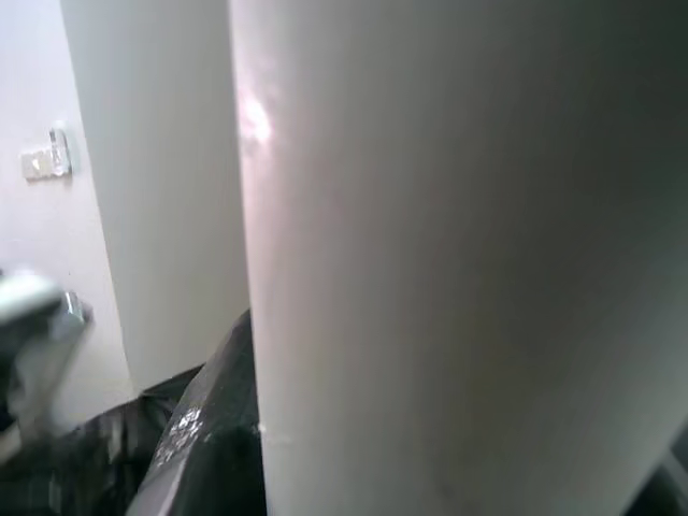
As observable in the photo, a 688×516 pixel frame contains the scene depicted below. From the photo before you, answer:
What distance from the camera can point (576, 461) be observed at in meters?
0.06

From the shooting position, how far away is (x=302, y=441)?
0.06 meters

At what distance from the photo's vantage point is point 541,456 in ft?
0.21

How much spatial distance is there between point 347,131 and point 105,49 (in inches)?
38.51

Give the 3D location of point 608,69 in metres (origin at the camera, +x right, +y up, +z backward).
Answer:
(0.029, 0.020, -0.048)

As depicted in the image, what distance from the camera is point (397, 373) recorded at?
5.9 cm

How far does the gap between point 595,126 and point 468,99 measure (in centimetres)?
1.5

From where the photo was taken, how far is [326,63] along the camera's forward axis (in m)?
0.04

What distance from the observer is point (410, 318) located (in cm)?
5.7

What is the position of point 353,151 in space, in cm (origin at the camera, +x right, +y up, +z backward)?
(0.1, 1.2, -5.1)

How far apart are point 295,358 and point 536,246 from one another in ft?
0.12

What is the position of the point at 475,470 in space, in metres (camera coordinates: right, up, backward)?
(0.019, -0.032, -0.064)

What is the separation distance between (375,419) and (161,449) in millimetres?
32

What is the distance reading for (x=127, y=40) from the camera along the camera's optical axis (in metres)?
0.84

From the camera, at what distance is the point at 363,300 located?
2.24 inches

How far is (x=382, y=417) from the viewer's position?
61mm

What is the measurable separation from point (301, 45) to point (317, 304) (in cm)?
3.1

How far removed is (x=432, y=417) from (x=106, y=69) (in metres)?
0.98
